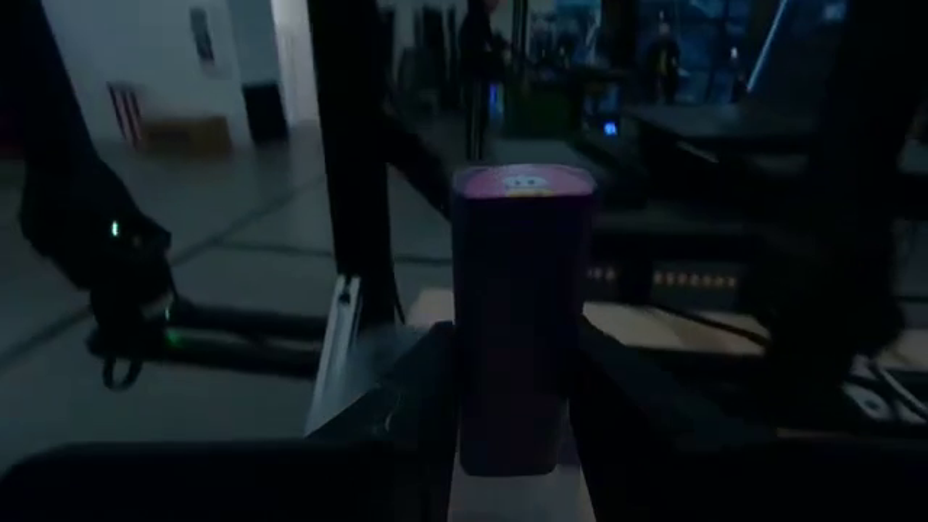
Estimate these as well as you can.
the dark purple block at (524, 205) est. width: 2.4 centimeters
